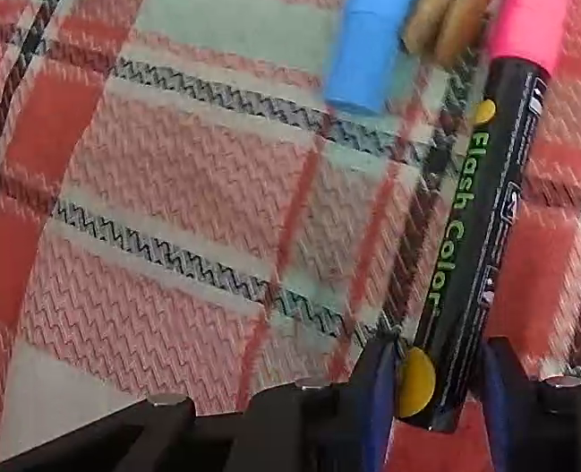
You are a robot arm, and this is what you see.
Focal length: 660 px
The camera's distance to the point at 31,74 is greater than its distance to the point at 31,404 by 0.031 m.
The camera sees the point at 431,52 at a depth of 0.185 m.
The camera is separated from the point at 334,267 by 0.180 m.
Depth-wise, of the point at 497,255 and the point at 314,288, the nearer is the point at 497,255.
